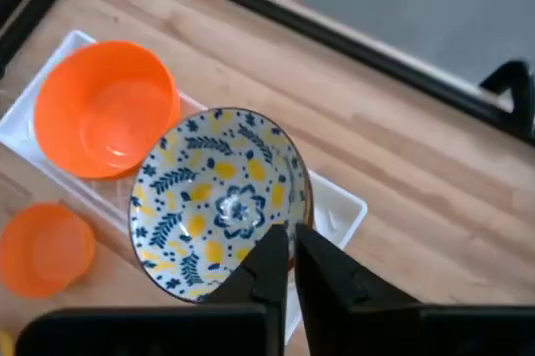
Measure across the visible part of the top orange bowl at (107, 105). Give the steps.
Real size ≈ 11.8 cm
Edges: (55, 164), (151, 53)
Size in pixels = √((151 − 55)² + (164 − 53)²) = 147 px
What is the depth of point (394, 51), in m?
0.456
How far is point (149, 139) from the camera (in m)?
0.284
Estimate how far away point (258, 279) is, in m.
0.067
